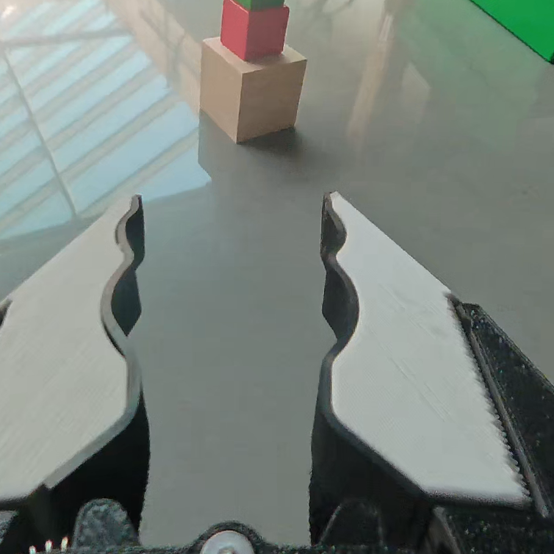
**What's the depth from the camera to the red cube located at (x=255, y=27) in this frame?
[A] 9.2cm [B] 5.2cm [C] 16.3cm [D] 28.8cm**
D

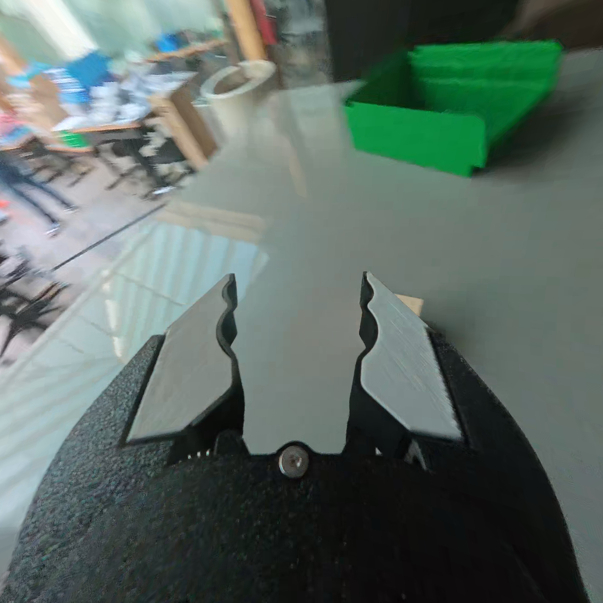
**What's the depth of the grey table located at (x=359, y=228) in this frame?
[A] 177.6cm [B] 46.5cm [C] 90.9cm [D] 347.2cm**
B

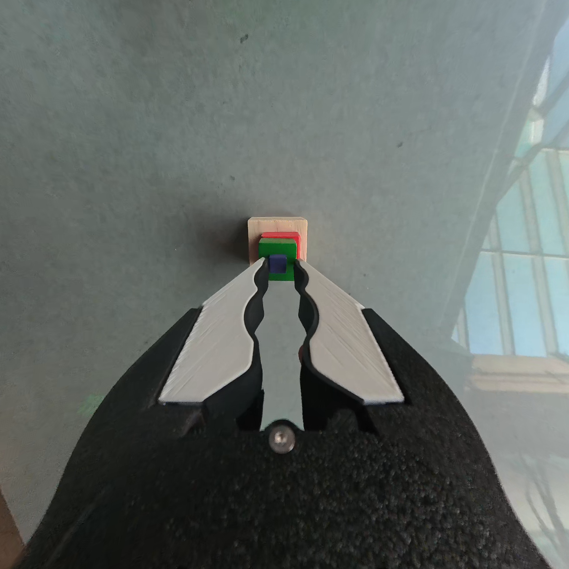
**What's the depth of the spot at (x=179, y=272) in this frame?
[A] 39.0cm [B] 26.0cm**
B

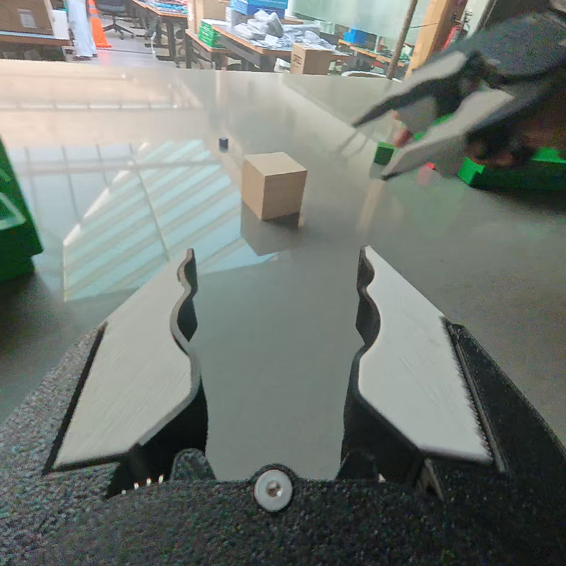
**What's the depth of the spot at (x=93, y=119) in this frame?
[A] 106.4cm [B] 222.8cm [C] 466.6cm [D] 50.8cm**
D

